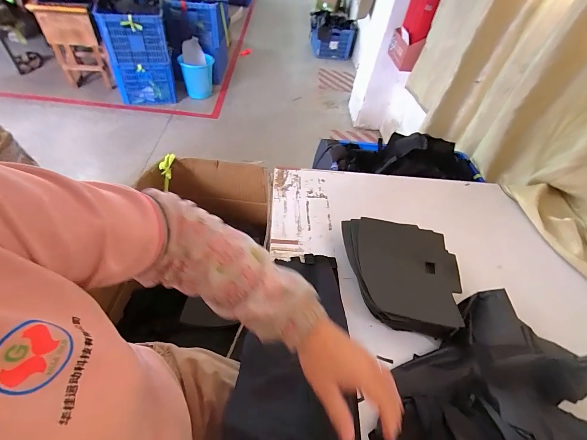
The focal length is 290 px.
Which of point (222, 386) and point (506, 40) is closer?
point (222, 386)

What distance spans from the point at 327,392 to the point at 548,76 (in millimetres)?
1088

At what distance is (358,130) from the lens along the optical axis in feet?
7.58

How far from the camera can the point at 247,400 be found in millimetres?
438

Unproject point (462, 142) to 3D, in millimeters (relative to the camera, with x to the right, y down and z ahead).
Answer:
(742, -340, 1267)

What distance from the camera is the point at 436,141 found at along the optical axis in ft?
3.61

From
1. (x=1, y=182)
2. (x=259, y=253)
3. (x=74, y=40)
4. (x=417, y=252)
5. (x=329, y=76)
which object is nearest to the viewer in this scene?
(x=1, y=182)

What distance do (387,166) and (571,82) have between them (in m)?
0.56

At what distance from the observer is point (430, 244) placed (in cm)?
60.7

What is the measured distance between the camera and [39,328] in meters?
0.19

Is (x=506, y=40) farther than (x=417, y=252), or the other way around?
(x=506, y=40)

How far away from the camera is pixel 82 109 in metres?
1.93

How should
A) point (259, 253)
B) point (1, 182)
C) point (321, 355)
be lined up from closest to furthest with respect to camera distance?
point (1, 182) < point (321, 355) < point (259, 253)

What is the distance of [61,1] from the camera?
1.65 metres

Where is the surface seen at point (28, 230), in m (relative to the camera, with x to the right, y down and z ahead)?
(-0.183, 0.007, 0.199)

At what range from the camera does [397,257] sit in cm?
61.8

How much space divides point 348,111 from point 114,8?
1734 millimetres

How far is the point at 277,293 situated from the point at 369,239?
369mm

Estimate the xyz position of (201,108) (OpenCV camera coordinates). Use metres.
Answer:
(-0.688, -0.829, 2.152)

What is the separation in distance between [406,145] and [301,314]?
988 mm

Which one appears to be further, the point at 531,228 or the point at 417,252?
the point at 531,228

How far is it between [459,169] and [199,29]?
2030 mm

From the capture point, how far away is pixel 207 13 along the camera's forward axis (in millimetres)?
2088
